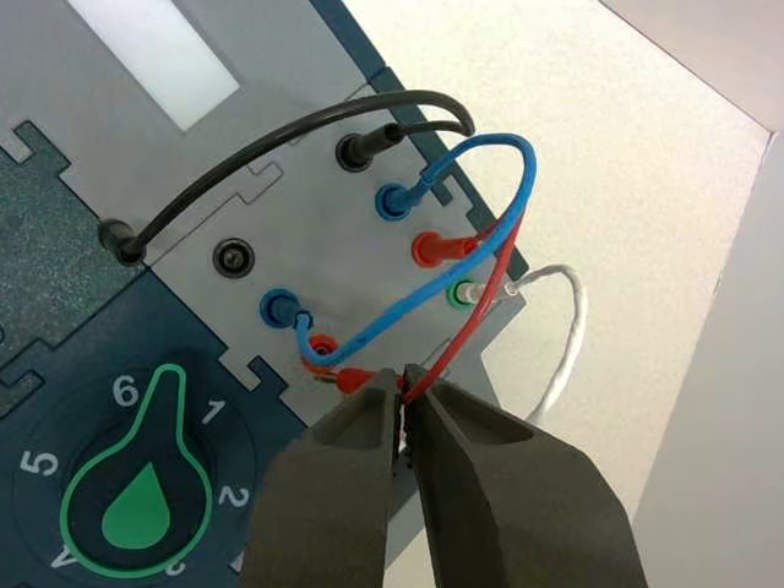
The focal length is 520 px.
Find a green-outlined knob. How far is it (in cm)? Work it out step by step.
Position in the image: (137, 496)
Endpoints: (107, 447), (207, 524)
Apparent size = sqrt((207 - 107)**2 + (524 - 447)**2) = 126 px
Physical size ~ 3.8 cm
Distance = focal length * physical size / apparent size = 520 * 3.8 / 126 = 15.7 cm
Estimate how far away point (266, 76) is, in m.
0.173
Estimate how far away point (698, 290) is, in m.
0.379
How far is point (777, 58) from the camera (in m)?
0.320
